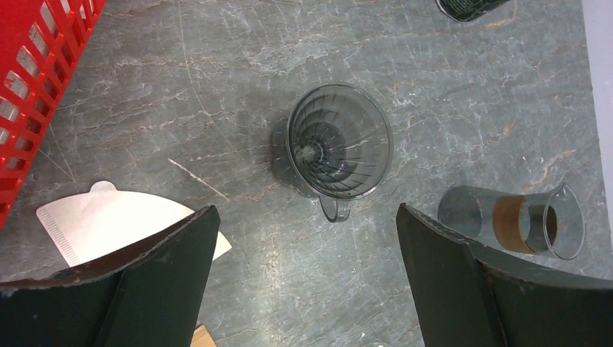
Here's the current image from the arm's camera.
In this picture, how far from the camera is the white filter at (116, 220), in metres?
Looks like 0.270 metres.

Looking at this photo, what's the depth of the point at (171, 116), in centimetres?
29.5 centimetres.

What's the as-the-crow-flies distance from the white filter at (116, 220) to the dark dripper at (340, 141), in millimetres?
~222 millimetres

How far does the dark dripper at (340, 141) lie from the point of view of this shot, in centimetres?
The dark dripper at (340, 141) sits about 32.9 centimetres away.

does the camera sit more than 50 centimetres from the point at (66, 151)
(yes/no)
No

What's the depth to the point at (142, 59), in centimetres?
The camera is 28.9 centimetres from the point at (142, 59).

